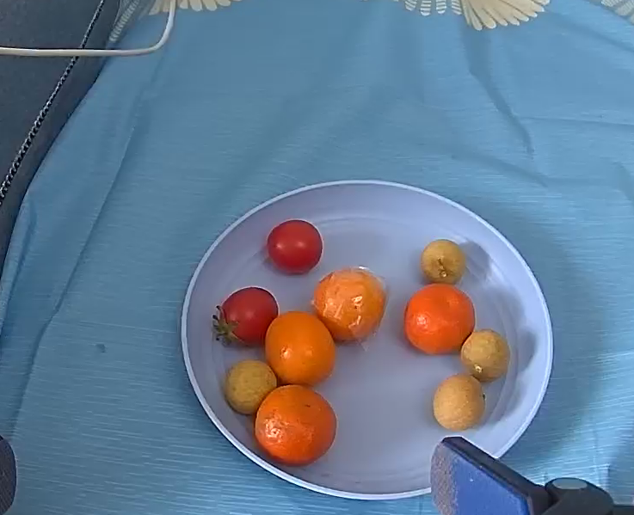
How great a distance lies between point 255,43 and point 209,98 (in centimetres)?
8.2

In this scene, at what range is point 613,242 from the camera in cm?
39.7

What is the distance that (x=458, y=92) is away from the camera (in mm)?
485

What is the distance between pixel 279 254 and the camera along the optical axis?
1.198ft

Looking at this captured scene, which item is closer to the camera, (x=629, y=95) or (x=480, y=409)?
(x=480, y=409)

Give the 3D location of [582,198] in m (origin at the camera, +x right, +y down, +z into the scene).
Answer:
(0.187, -0.042, 0.421)

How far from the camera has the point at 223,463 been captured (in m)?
0.30

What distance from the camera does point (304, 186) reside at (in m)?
0.42

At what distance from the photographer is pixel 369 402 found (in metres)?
0.32

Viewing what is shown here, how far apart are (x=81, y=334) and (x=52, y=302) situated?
3.4 cm

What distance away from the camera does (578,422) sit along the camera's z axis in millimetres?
315

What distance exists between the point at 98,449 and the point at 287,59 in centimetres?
34.4

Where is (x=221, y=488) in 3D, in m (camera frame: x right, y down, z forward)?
(-0.045, 0.113, 0.295)

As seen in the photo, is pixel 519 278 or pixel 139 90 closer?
pixel 519 278

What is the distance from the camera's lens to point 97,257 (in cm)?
38.3

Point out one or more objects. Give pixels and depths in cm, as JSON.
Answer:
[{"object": "plate", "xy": [520, 401], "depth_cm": 31.2}]

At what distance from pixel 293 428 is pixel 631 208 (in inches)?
11.45

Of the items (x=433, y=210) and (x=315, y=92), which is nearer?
(x=433, y=210)
